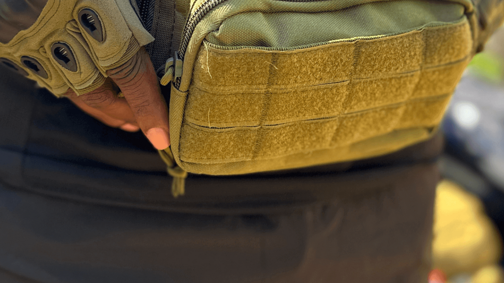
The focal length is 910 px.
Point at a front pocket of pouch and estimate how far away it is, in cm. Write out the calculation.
Pixel: (319, 94)
Edges: (182, 123), (467, 63)
Size in the image = sqrt((467 - 182)^2 + (123 - 63)^2) = 291 px
Actual size: about 18.3 cm
Distance from the camera = focal length * actual size / size in the image = 910 * 18.3 / 291 = 57.2 cm
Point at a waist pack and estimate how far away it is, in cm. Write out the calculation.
Pixel: (300, 29)
Edges: (145, 26), (473, 29)
Size in the image = sqrt((473 - 145)^2 + (29 - 26)^2) = 328 px
Actual size: about 20.6 cm
Distance from the camera = focal length * actual size / size in the image = 910 * 20.6 / 328 = 57.2 cm
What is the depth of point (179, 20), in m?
0.551
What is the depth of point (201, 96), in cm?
53.4
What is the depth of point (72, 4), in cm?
52.1
